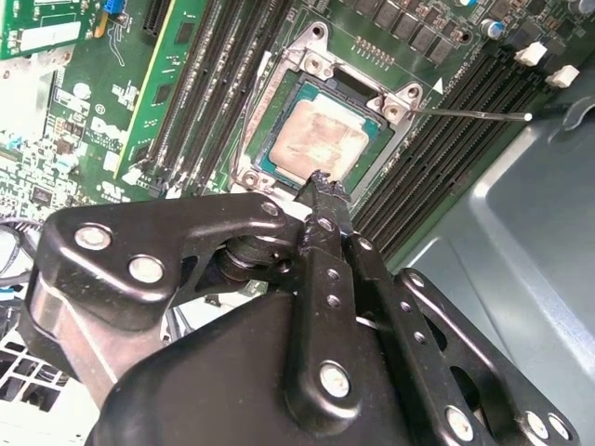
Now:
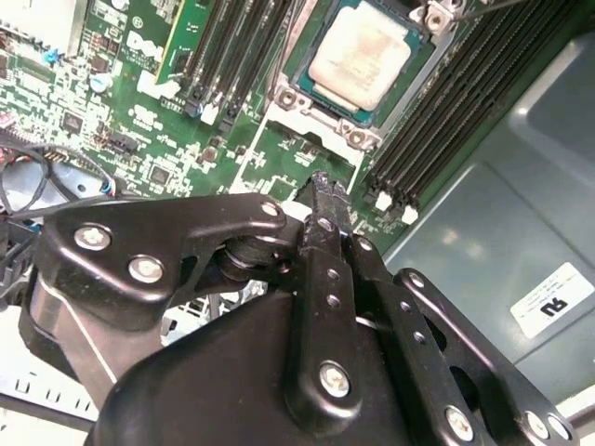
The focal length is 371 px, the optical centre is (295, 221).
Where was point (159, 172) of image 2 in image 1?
hidden
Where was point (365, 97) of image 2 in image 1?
hidden
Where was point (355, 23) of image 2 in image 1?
[313, 114]
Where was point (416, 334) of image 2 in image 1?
on the gripper
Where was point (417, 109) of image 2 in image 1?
[380, 186]
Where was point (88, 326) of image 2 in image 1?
on the gripper
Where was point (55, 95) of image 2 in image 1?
[23, 172]
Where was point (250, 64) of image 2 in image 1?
[213, 147]
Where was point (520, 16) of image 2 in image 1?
[476, 105]
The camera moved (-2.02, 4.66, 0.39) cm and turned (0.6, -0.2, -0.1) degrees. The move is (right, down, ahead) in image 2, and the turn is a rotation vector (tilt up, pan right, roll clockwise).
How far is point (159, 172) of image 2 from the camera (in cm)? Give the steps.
Match in image 1: hidden, so can't triangulate
Depth ≈ 23.8 cm
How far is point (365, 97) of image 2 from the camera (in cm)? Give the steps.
Match in image 1: hidden, so can't triangulate
Depth ≈ 20.1 cm
